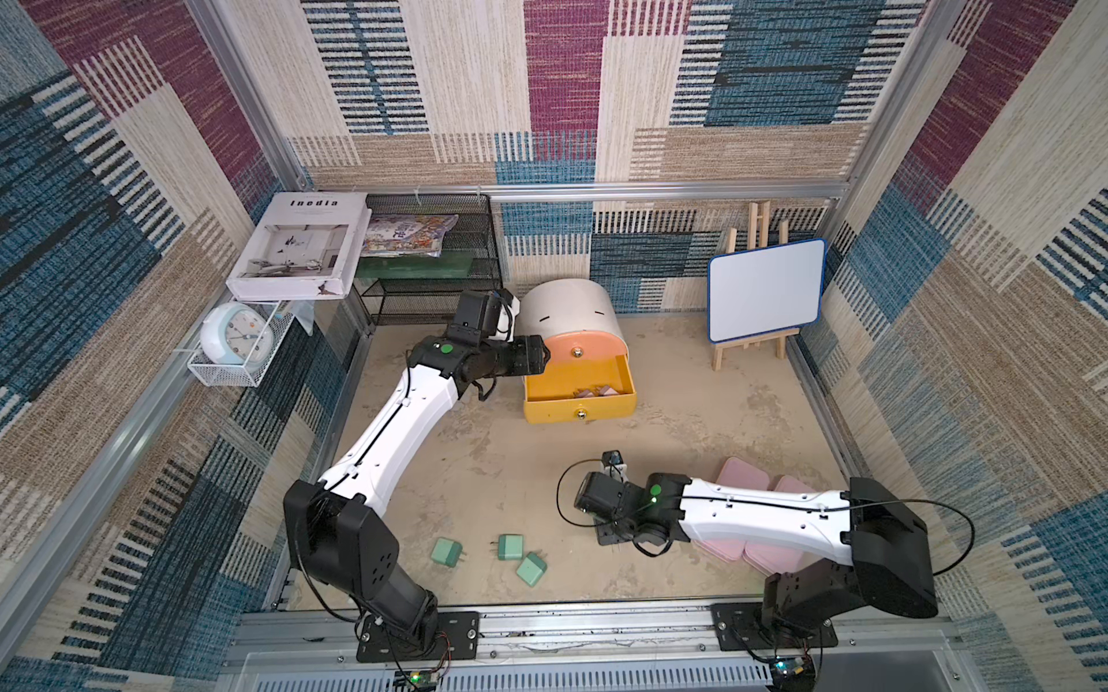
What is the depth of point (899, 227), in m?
0.843
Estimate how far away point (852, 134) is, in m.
0.893
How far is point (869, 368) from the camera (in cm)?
94.0
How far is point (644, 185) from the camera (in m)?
0.970
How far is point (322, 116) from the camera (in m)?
0.838
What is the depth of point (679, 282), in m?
1.195
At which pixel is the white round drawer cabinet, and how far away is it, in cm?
(569, 305), 95.1 cm
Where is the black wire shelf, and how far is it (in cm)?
(425, 257), 83.3 cm
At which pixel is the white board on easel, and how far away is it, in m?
(760, 292), 1.017 m
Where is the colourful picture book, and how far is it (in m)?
(410, 235), 0.856 m
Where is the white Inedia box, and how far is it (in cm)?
(302, 245), 76.4 cm
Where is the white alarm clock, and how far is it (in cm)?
(231, 333), 65.7 cm
